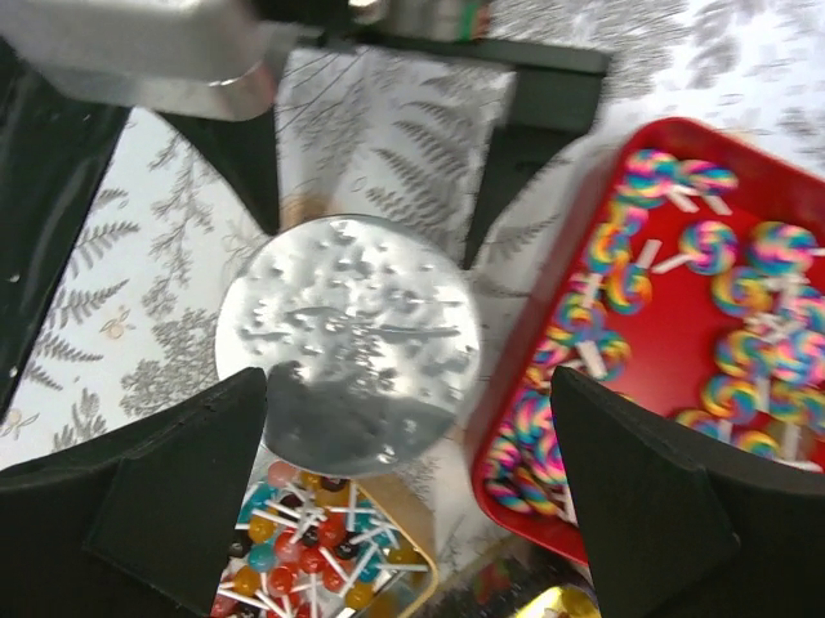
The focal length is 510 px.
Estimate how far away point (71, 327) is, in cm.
26.9
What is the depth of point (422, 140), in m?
0.26
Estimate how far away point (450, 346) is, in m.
0.16
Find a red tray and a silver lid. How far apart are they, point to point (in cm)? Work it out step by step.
Red tray: at (672, 366), depth ≈ 25.7 cm
Silver lid: at (356, 316), depth ≈ 16.0 cm
Difference across the image ≈ 15.2 cm
Depth difference = 25.7 − 16.0 = 9.7 cm
Straight-line distance = √(difference across the image² + depth difference²) = √(15.2² + 9.7²) = 18.0 cm
